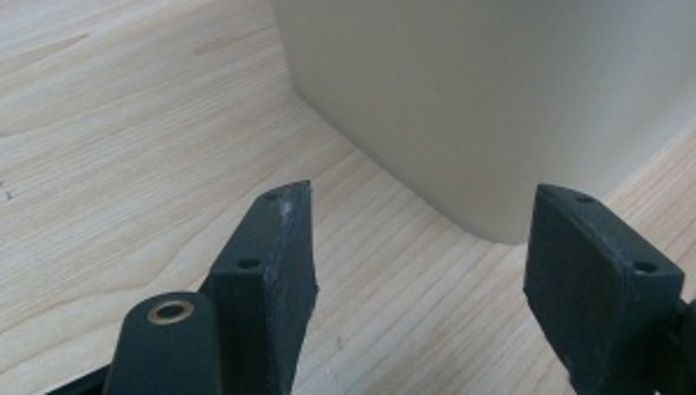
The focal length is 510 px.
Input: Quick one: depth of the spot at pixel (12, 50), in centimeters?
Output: 26.2
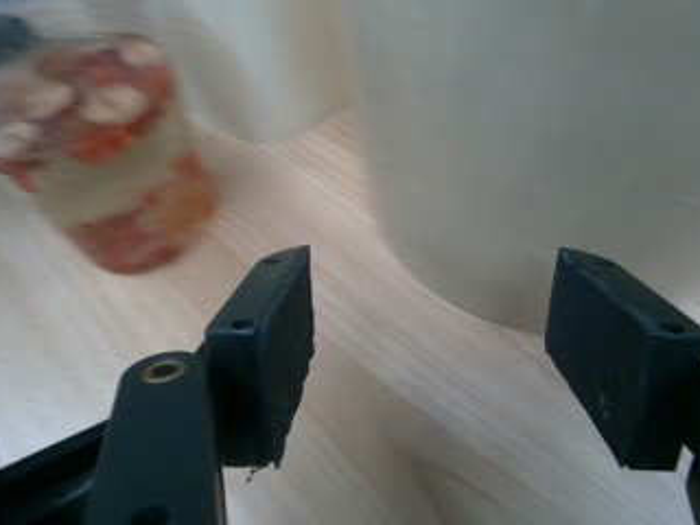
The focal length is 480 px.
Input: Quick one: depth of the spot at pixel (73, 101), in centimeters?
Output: 12.9
